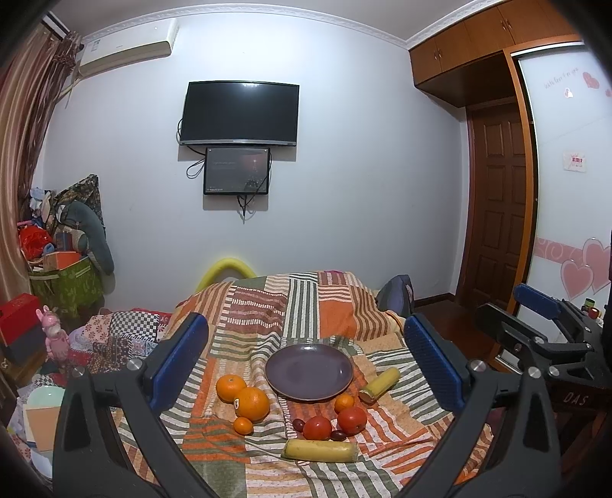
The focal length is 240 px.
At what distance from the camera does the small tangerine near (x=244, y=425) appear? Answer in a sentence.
It's roughly 0.3 m from the lens.
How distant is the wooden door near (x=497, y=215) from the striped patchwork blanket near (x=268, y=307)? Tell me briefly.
Around 2.1 m, point to point.
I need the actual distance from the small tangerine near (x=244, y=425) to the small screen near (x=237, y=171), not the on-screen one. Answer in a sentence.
That's roughly 1.3 m.
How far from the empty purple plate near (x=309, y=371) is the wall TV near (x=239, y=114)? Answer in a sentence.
My estimate is 1.4 m.
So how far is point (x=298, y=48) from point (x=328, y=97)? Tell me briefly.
Around 0.5 m.
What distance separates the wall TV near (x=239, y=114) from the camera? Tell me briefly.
Depth: 1.2 m.
